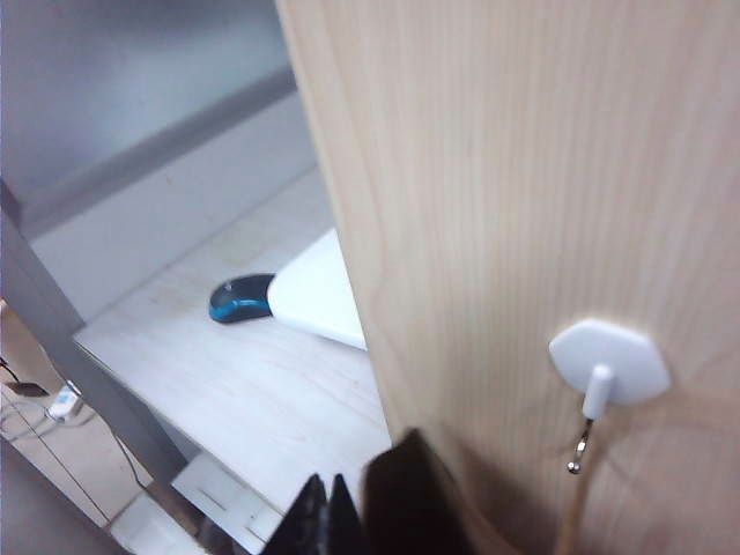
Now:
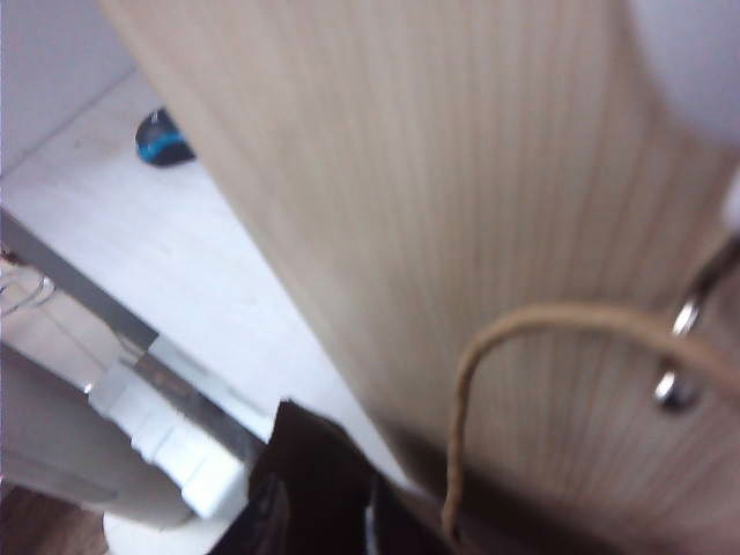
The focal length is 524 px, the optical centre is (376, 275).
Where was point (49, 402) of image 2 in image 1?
[70, 531]
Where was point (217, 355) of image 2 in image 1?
[272, 482]
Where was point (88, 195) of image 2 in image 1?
[163, 344]
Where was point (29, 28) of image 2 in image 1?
[133, 212]
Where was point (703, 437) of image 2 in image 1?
[602, 507]
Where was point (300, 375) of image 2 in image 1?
hidden
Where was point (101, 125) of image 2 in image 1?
[174, 286]
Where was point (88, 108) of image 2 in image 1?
[163, 271]
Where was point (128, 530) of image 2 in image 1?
out of view
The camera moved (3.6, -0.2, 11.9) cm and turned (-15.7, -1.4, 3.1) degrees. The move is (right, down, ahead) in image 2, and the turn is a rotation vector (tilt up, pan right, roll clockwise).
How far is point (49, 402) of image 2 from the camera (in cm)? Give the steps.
In image 1: (70, 531)
Lens distortion: small
Without the rotation = (70, 531) rotated by (15.7, 1.4, -3.1) degrees = (122, 382)
Shift in x = 122 - 49 = 73 px
Pixels from centre = 122 - 376 = -254 px
Depth = (focal length * move right - pixels from centre * move ahead) / shift = (524 * 3.6 - (-254) * 11.9) / 73 = (1886.4 - (-3022.6)) / 73 = 4909 / 73 = 67.2 cm
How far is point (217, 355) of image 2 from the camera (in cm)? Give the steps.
In image 1: (272, 482)
Lens distortion: small
Without the rotation = (272, 482) rotated by (15.7, 1.4, -3.1) degrees = (299, 333)
Shift in x = 299 - 217 = 82 px
Pixels from centre = 299 - 376 = -77 px
Depth = (focal length * move right - pixels from centre * move ahead) / shift = (524 * 3.6 - (-77) * 11.9) / 82 = (1886.4 - (-916.3)) / 82 = 2802.7 / 82 = 34.2 cm
